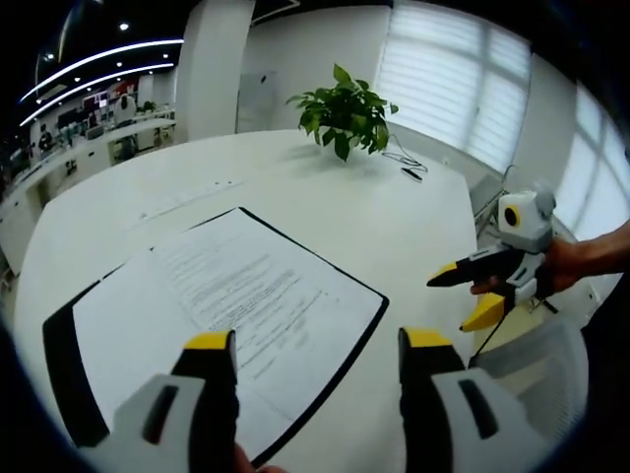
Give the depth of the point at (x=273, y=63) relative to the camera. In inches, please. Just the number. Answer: 90.0
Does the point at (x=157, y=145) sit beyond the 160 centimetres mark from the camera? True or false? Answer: true
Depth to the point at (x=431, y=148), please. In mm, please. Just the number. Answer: 1847
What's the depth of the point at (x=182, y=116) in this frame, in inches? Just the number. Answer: 76.1
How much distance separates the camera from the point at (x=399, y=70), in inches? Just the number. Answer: 63.2
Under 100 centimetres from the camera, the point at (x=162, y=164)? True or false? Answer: true
